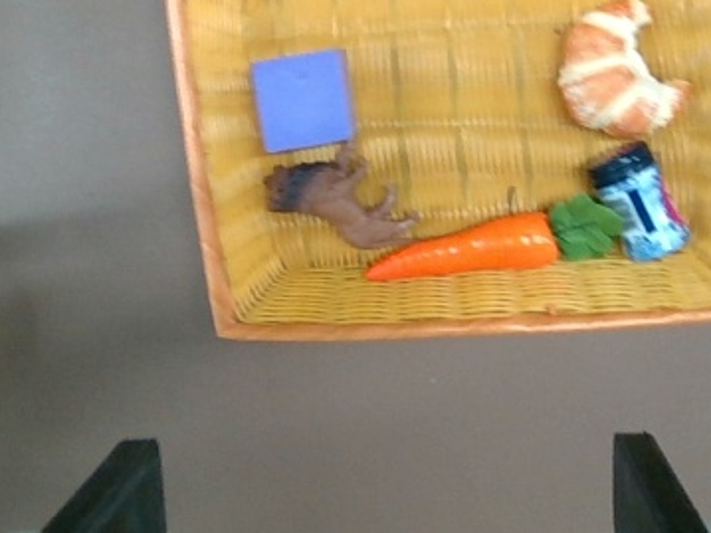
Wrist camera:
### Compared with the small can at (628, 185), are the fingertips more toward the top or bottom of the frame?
bottom

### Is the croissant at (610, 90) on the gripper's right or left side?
right

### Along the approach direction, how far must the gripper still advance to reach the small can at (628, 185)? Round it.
15in

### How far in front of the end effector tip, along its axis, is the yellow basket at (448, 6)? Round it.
16in

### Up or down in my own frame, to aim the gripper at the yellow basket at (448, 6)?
up

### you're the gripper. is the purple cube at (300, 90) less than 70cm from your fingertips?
yes

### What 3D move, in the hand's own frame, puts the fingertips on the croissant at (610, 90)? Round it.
right by 5in; up by 3in; forward by 15in

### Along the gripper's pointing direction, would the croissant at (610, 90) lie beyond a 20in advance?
no

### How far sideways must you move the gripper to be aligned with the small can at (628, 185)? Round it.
right by 6in

